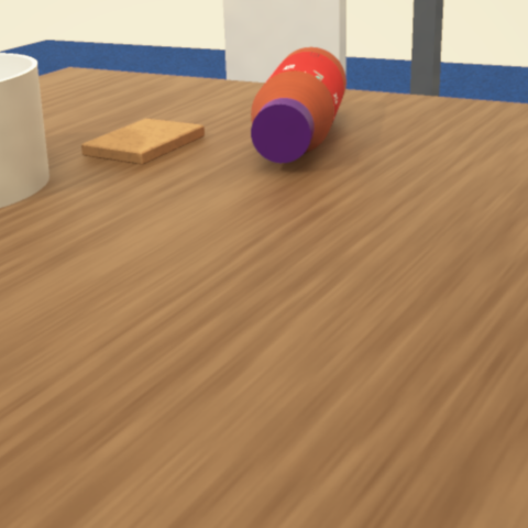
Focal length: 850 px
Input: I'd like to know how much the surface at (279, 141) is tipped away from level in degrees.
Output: about 90 degrees
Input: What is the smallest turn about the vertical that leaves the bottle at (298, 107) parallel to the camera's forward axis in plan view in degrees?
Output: about 11 degrees
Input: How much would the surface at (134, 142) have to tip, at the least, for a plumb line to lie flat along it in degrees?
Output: about 90 degrees
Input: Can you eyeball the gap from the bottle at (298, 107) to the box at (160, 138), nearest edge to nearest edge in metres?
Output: about 0.04 meters
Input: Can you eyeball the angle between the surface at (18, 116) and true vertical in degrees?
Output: about 2 degrees
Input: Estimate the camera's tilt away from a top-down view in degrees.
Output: about 66 degrees
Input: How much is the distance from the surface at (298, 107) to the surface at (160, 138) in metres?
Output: about 0.10 meters
